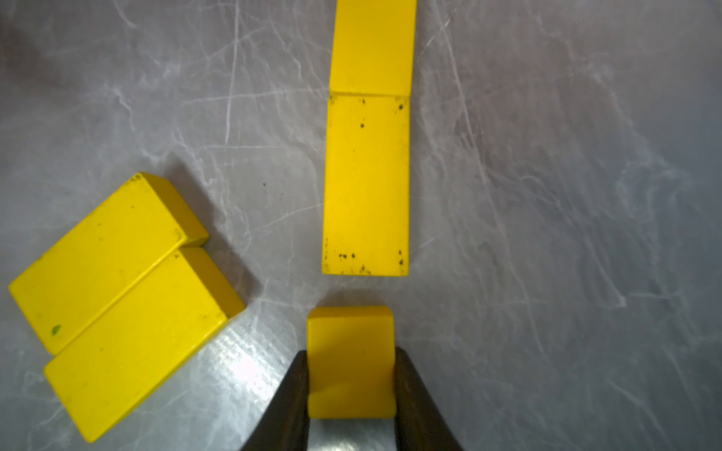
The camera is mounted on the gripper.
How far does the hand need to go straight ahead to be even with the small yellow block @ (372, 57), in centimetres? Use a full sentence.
The approach depth from the fingertips to the small yellow block @ (372, 57) is about 5.0 centimetres.
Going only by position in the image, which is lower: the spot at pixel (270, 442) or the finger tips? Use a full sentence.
In the image, the spot at pixel (270, 442) appears lower than the finger tips.
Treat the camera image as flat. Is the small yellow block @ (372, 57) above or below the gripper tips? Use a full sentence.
In the camera image, the small yellow block @ (372, 57) is above the gripper tips.
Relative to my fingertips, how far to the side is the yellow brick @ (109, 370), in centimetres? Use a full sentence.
Relative to the jaws, the side-to-side position of the yellow brick @ (109, 370) is 8.5 centimetres to the left.
